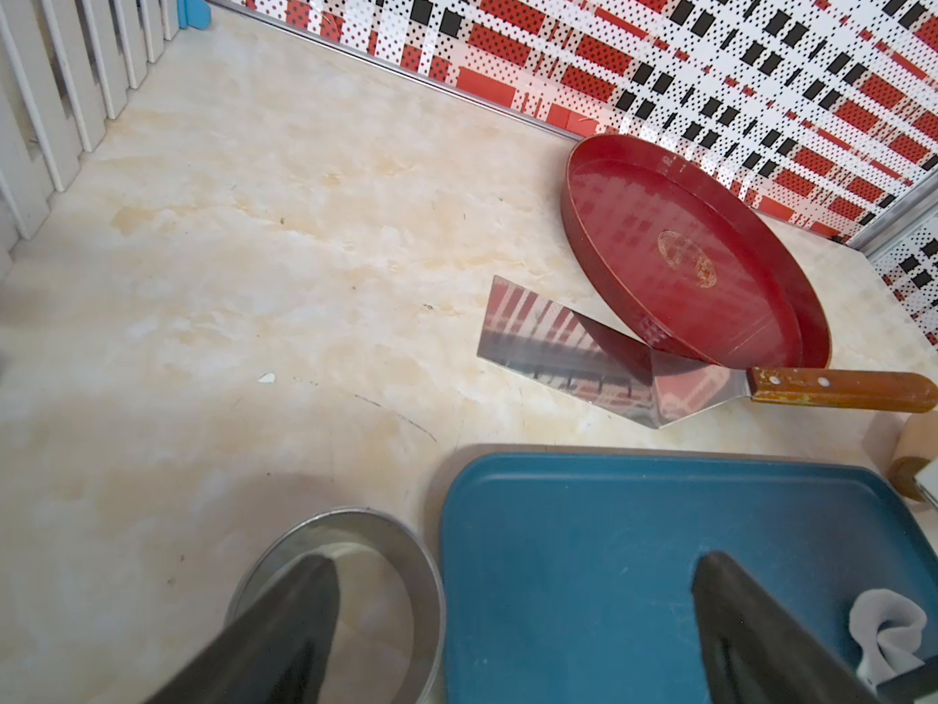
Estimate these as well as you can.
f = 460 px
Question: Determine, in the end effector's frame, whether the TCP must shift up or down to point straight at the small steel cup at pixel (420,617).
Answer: Go down.

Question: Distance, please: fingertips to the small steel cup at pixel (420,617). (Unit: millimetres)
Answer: I estimate 107 millimetres.

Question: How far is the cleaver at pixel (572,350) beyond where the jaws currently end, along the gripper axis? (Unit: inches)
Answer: I'd say 8.2 inches.

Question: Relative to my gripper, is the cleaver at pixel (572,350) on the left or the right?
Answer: Right.

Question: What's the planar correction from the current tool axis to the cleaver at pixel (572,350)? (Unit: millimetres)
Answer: Move the gripper 43 millimetres to the right and 69 millimetres down.

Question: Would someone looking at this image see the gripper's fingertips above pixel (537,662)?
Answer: Yes.

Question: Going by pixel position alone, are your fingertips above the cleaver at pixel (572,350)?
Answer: No.

